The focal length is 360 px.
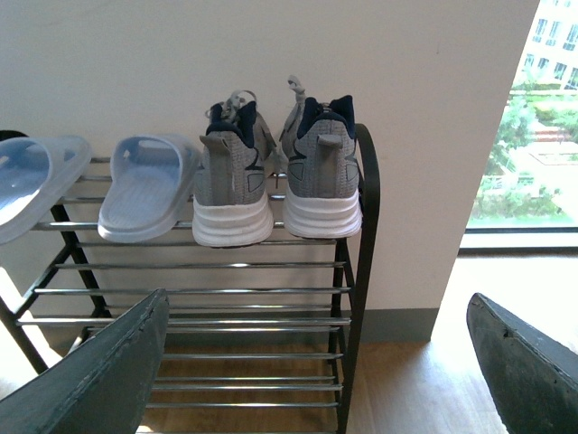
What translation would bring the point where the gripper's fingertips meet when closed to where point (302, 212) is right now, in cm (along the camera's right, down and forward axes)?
(0.6, -3.1, 25.0)

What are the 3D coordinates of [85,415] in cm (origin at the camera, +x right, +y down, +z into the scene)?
(-3.7, 3.5, 6.4)

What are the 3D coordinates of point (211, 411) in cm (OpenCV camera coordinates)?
(-16.7, 41.2, 77.3)

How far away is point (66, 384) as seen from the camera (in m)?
0.064

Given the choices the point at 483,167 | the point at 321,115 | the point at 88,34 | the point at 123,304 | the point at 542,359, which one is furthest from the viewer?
the point at 123,304

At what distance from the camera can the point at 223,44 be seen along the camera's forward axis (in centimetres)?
47.9

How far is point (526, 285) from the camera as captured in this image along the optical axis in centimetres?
112.0

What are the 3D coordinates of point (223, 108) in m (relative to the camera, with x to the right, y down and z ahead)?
(-0.065, -0.113, 0.358)

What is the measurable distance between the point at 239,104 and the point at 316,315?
0.529m

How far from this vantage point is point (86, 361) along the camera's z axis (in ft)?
0.228

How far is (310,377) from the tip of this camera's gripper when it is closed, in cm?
76.8

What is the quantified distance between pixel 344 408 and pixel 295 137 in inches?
19.43

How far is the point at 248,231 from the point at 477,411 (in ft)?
2.355

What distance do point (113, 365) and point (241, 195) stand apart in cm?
28.3

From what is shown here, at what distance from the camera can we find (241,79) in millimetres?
504

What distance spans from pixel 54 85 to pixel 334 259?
1.740 ft

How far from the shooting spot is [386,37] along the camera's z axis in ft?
1.570

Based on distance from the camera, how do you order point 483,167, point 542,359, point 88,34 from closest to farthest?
point 542,359 < point 88,34 < point 483,167

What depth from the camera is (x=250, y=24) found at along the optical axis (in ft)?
1.532

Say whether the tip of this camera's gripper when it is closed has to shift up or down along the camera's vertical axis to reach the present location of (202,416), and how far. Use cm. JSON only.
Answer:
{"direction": "down", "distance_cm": 39.4}

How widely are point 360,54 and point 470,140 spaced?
22.5 centimetres

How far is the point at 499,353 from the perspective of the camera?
8.4cm

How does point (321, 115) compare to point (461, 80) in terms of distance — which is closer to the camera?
point (321, 115)

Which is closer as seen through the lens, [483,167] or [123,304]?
[483,167]

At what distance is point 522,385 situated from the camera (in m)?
0.078

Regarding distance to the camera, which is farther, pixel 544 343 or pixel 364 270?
pixel 364 270

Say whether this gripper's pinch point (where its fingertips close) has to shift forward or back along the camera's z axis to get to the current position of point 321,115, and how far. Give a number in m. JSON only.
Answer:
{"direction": "forward", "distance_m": 0.217}
